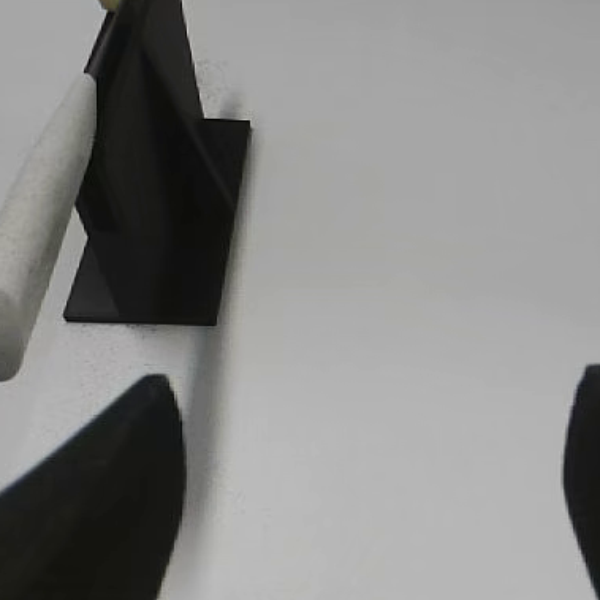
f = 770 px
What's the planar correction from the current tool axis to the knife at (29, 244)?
Go 4.3 in to the left and 0.9 in down.
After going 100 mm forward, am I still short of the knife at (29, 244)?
yes
